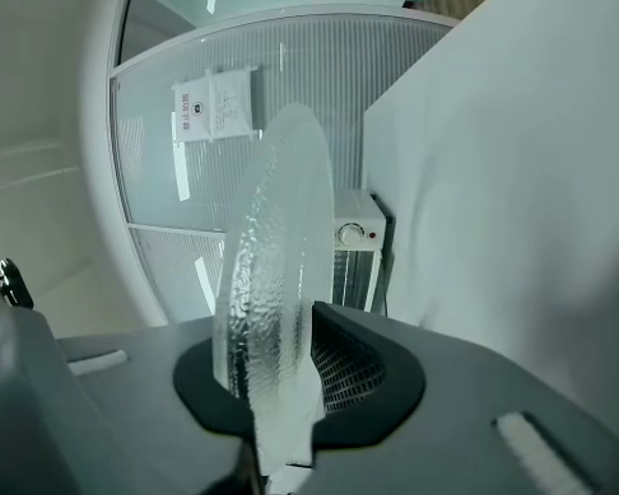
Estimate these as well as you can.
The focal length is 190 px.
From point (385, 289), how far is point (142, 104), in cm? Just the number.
149.3
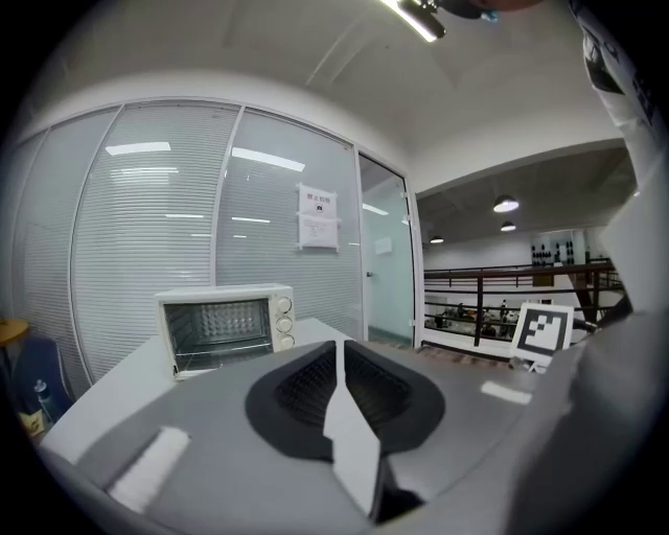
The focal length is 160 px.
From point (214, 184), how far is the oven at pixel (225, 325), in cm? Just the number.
81.6
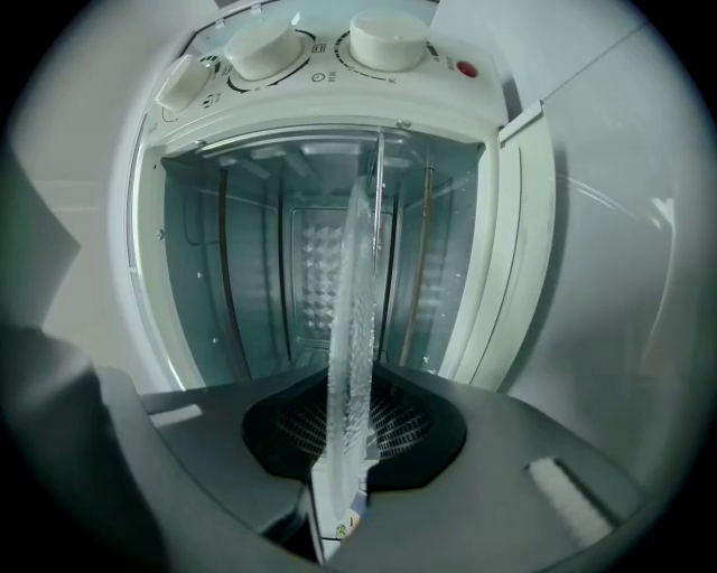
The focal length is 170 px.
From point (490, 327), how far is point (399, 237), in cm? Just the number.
20.8
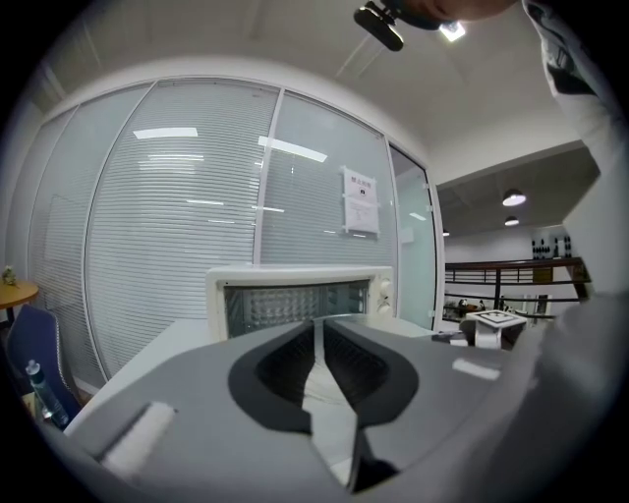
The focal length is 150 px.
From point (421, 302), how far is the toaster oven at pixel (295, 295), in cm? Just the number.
162.2
